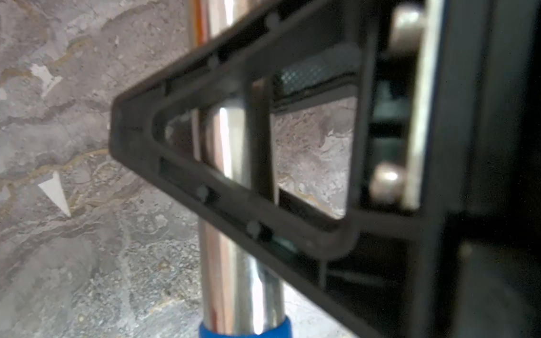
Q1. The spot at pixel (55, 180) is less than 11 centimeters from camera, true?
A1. no

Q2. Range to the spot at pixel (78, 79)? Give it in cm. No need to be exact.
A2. 15 centimeters

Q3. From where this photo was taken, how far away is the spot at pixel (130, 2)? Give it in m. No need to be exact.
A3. 0.15 meters

